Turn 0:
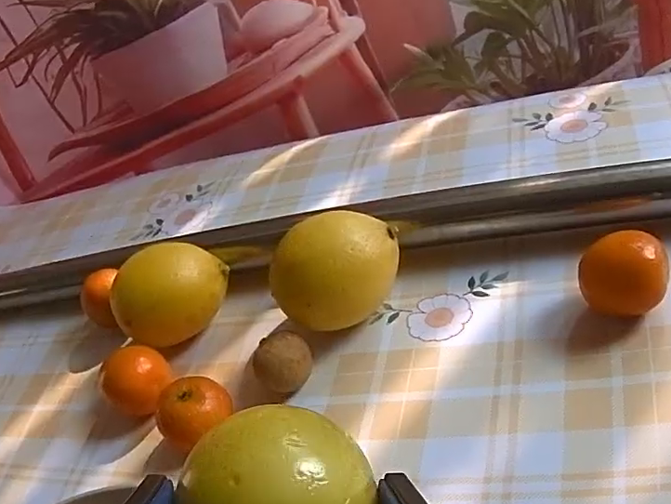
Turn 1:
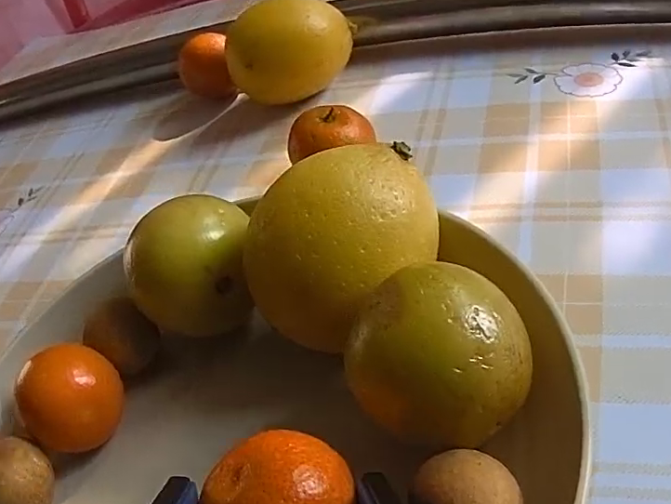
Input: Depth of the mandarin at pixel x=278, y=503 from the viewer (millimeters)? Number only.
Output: 128
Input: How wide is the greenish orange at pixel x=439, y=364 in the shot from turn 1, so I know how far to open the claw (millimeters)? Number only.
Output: 46
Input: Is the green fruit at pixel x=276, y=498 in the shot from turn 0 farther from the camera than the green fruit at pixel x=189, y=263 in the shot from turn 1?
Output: no
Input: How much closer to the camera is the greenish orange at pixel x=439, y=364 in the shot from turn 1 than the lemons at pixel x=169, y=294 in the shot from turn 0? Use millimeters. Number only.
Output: 194
